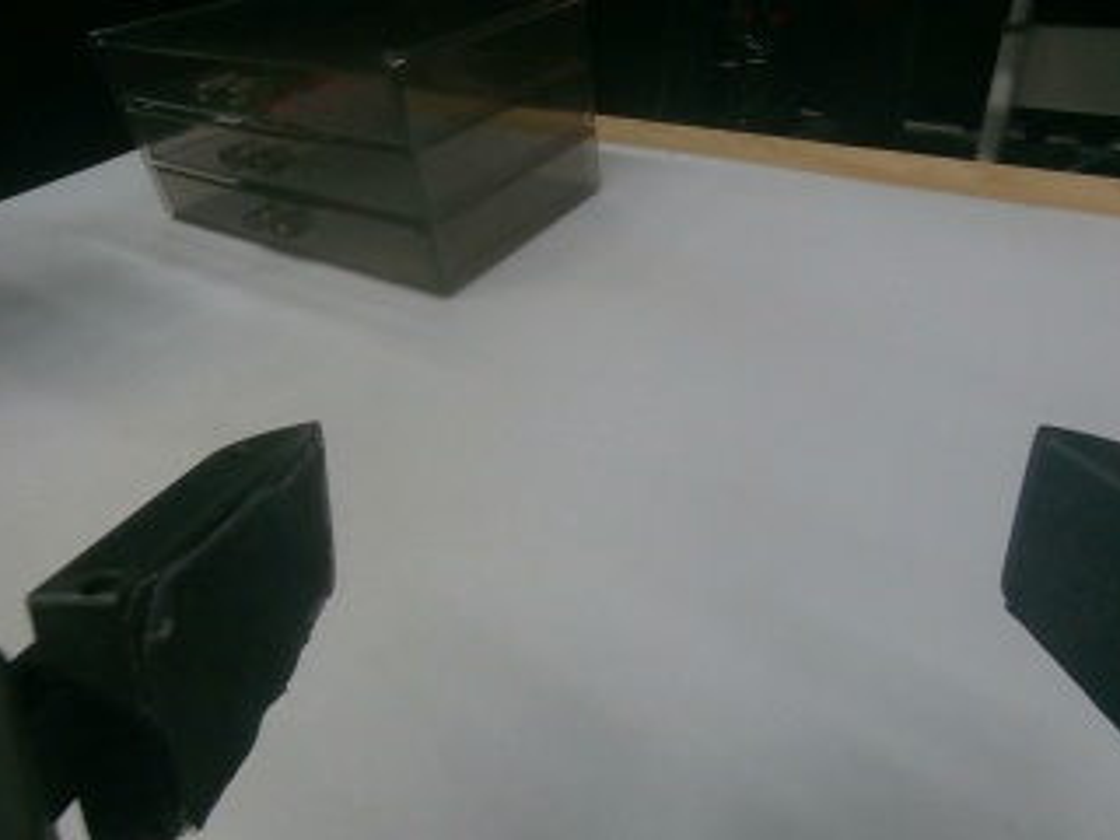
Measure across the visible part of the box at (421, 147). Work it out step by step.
True size ≈ 25.9 cm
Edges: (141, 147), (596, 147)
Size in pixels = 596 - 141 = 455 px
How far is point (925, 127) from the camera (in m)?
1.629
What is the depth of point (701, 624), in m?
0.204
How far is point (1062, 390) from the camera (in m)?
0.261
